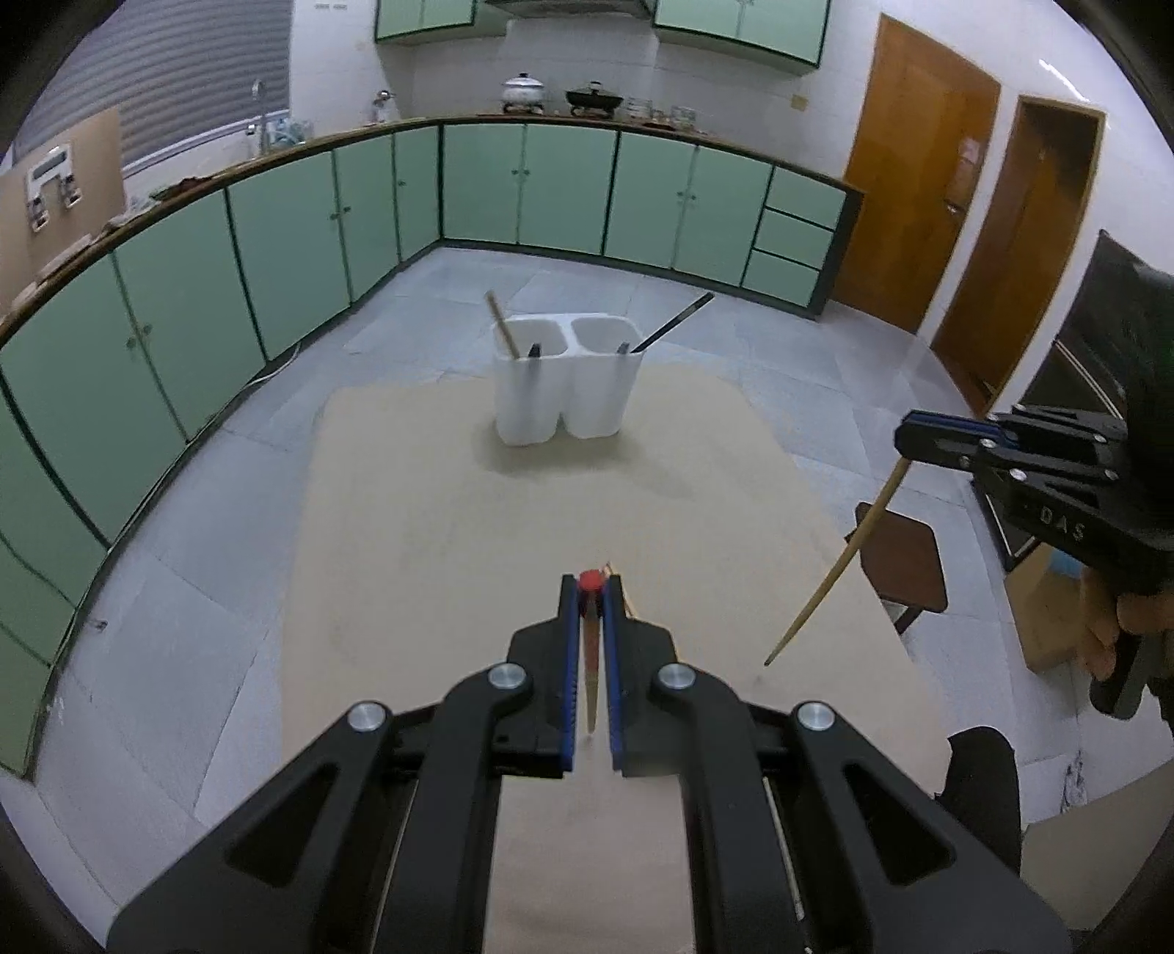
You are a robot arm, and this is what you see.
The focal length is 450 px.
The physical width of the white two-compartment holder seen at (563, 390) comes out to 14cm.
The white two-compartment holder seen at (563, 390) lies at roughly 45cm from the camera.
The distance separating the beige cloth seen at (440, 514) and the brown chair seen at (906, 566) is roughly 92cm.
